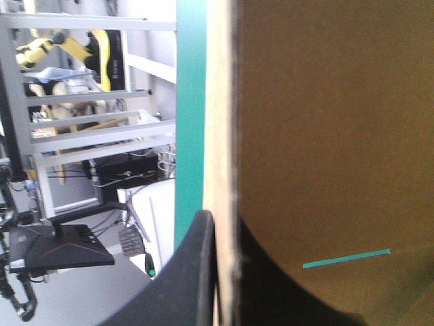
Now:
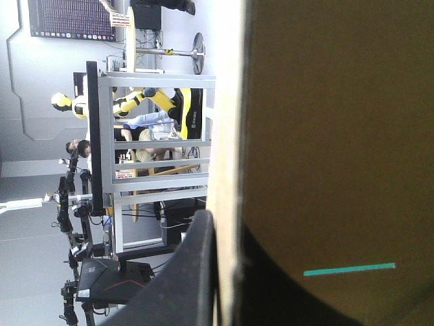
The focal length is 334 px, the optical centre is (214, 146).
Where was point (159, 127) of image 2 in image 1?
[75, 80]
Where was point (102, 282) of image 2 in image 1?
[36, 249]
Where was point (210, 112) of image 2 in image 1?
[134, 60]
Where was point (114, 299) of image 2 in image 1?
[54, 265]
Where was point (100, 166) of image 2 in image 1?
[12, 126]
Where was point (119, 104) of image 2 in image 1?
[23, 54]
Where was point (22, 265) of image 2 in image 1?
out of view
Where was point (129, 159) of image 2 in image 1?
[46, 117]
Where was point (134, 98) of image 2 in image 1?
[41, 45]
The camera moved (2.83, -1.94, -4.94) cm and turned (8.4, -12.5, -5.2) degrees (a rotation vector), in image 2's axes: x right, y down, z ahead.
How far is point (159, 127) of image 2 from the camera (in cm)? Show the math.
In image 1: (75, 80)
Lens distortion: small
With the camera's turn undone = (75, 80) rotated by (-8.4, 12.5, 5.2) degrees = (160, 124)
Disparity in y = 124 - 127 = -3 px, too small to triangulate
Depth ~ 305.2 cm
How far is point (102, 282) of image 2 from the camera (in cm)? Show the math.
In image 1: (36, 249)
Lens distortion: small
With the camera's turn undone = (36, 249) rotated by (-8.4, 12.5, 5.2) degrees = (104, 280)
Disparity in x = 104 - 102 = 2 px, too small to triangulate
Depth ~ 127.2 cm
